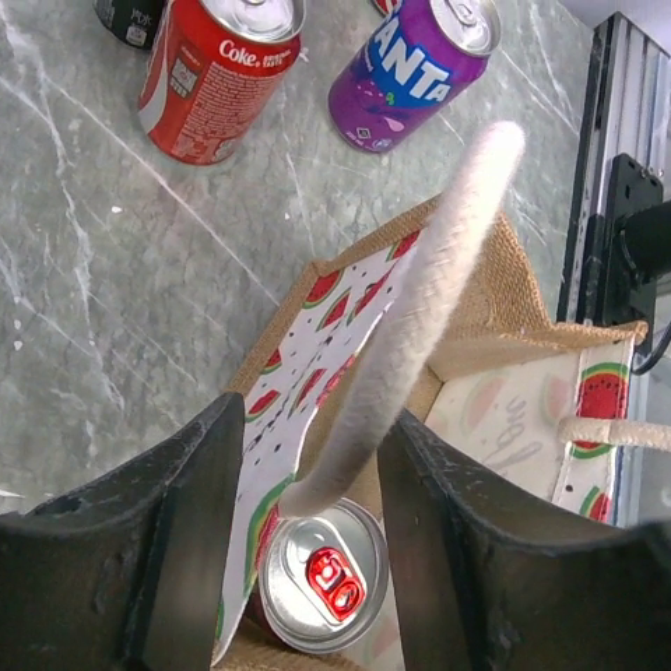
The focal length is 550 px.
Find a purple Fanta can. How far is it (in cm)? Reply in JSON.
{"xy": [432, 48], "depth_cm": 30.5}
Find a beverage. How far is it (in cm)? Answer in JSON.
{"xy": [134, 20], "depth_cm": 30.9}
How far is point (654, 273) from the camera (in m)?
0.490
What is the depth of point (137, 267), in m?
0.312
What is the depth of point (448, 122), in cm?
45.1
